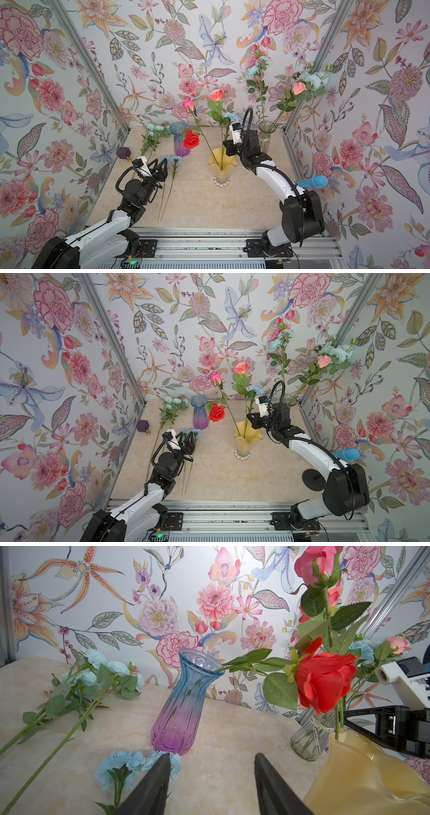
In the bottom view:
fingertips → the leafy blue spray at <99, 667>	0.407 metres
